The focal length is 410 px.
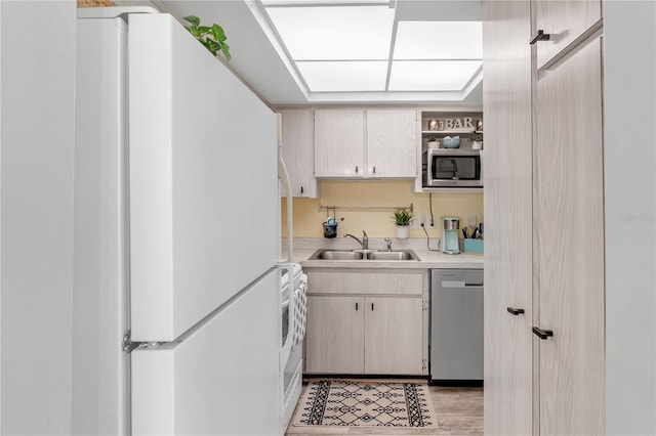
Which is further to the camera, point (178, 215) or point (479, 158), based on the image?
point (479, 158)

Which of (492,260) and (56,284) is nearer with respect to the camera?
(56,284)

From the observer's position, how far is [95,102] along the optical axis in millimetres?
602

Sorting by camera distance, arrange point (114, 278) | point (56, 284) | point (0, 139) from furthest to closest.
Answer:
point (114, 278)
point (56, 284)
point (0, 139)

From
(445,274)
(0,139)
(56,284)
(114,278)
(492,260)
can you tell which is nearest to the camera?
(0,139)

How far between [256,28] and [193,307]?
1.73m

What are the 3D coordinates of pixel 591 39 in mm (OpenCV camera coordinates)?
(615, -416, 955)

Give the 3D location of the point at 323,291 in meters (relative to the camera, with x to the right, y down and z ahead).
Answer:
(-0.04, 0.57, 3.17)

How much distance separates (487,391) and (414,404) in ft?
3.70

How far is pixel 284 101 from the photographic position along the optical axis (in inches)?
135

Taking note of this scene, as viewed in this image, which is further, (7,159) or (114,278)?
(114,278)

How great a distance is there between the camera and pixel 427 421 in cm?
254

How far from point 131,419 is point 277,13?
1.87 meters

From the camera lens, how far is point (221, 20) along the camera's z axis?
1.93m

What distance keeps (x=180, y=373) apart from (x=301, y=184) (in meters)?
2.94

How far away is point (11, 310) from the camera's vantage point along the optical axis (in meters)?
0.38

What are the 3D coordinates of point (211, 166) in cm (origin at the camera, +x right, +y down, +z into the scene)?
(-21, -10, 76)

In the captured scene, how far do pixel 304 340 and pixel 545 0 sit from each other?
8.71 ft

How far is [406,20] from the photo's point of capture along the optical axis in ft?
6.51

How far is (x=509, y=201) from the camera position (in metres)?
1.47

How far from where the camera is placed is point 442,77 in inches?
117

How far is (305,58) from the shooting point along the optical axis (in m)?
2.60

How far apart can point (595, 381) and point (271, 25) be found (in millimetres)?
2021
